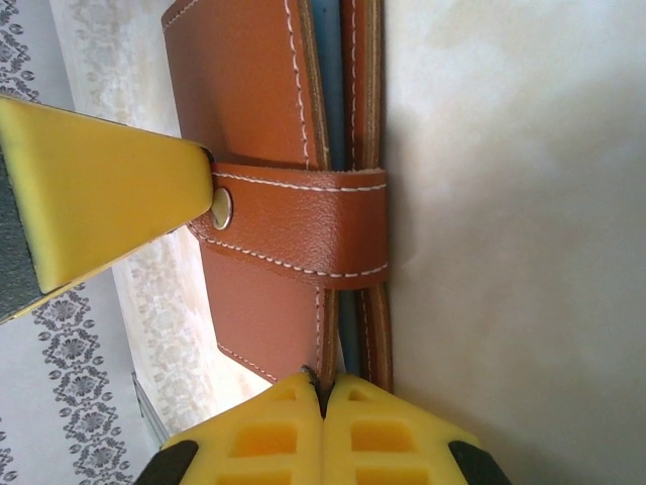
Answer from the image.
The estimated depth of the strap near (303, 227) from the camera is 0.075 meters.
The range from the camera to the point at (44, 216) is 0.070 meters.
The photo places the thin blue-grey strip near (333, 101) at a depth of 0.073 meters.
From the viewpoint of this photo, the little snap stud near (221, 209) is 0.094 meters away.
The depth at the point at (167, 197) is 0.086 meters.
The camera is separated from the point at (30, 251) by 0.071 meters.
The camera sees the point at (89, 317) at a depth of 0.583 meters.
